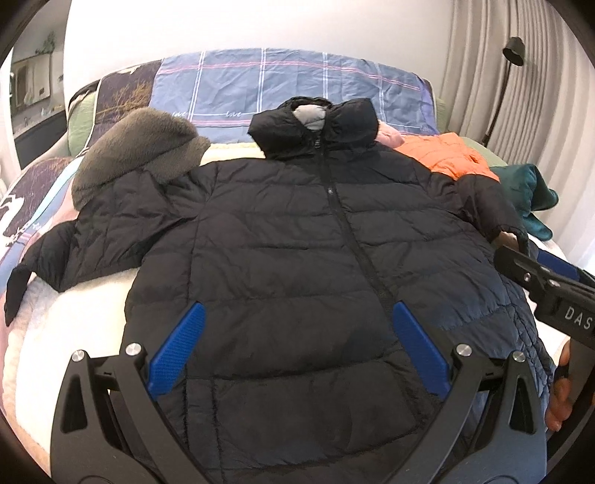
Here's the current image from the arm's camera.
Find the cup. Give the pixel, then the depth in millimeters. The camera can't see the cup from here.
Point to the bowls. I'd need a view that shows the bowls, and this one doesn't.
Does this frame include the black quilted puffer jacket? (yes/no) yes
